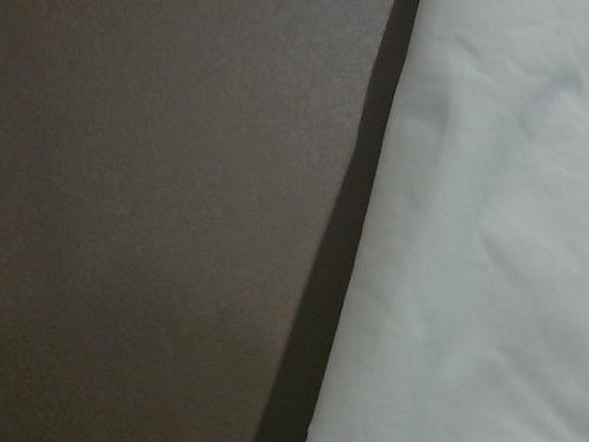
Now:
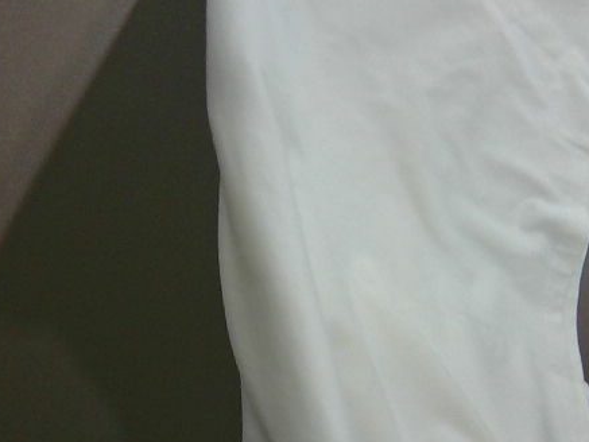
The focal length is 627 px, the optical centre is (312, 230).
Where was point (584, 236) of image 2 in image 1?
out of view
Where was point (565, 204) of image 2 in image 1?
out of view
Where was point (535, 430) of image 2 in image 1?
out of view
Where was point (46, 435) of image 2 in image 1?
out of view
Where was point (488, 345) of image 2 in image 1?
out of view
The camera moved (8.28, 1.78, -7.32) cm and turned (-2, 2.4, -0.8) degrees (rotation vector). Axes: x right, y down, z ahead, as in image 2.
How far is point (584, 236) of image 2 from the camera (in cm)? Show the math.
In image 1: out of view, so can't triangulate
Depth ≈ 40.6 cm
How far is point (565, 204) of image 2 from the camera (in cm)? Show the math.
In image 1: out of view, so can't triangulate
Depth ≈ 39.8 cm
